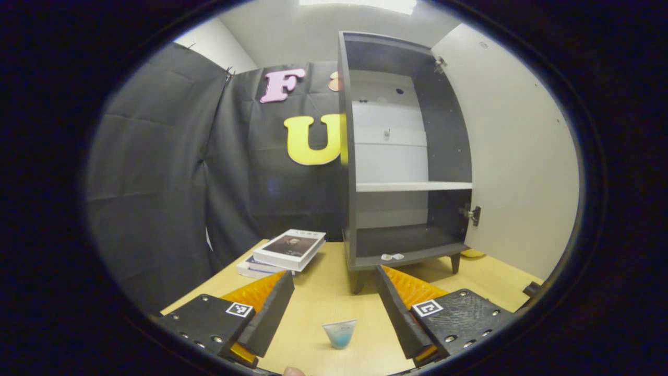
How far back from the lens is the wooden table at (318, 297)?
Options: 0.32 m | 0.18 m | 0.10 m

0.18 m

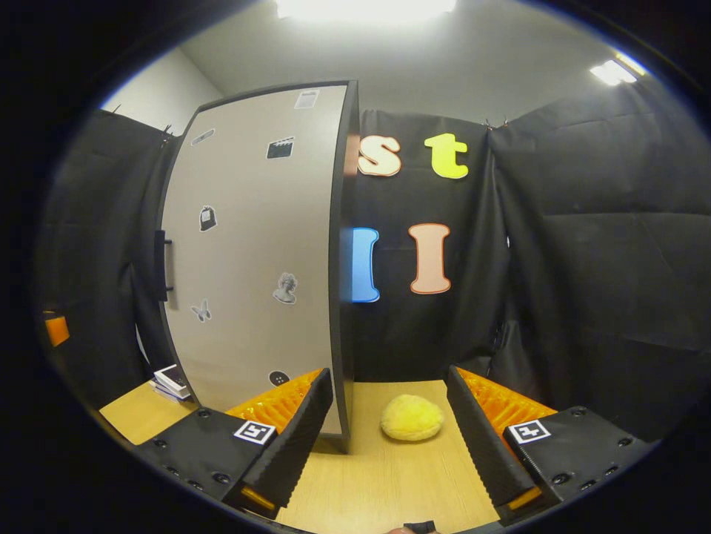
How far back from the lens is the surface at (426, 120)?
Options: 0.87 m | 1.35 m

0.87 m

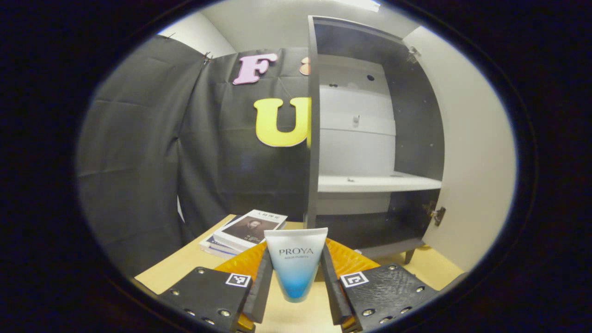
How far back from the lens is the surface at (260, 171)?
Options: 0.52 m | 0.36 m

0.36 m

